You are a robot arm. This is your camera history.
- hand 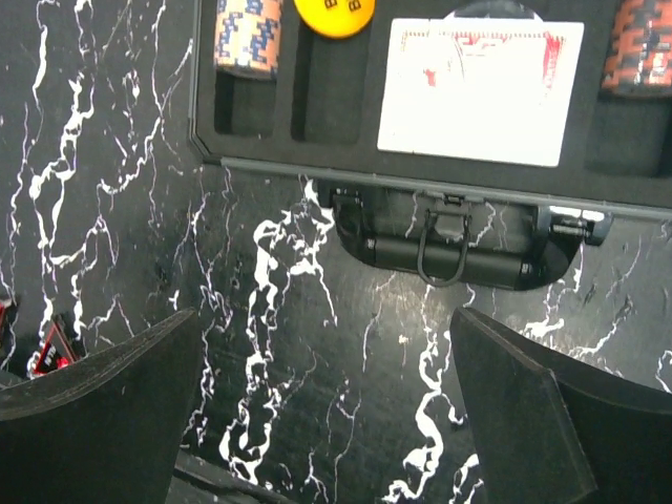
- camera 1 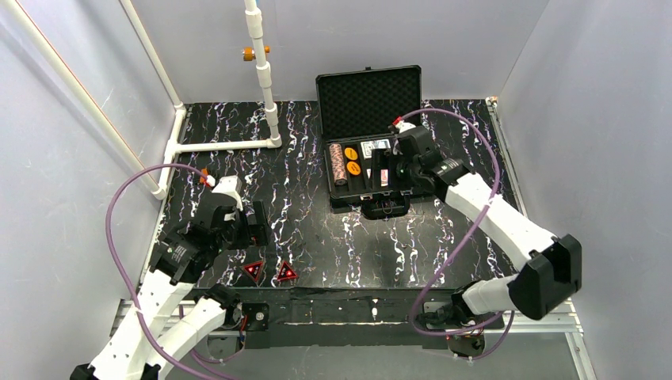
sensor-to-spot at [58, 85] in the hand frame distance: 36.5 cm
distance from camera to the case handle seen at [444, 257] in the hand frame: 27.9 cm
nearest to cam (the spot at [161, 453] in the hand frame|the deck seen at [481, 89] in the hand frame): the spot at [161, 453] in the hand frame
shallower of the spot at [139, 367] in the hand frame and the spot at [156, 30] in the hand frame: the spot at [139, 367] in the hand frame
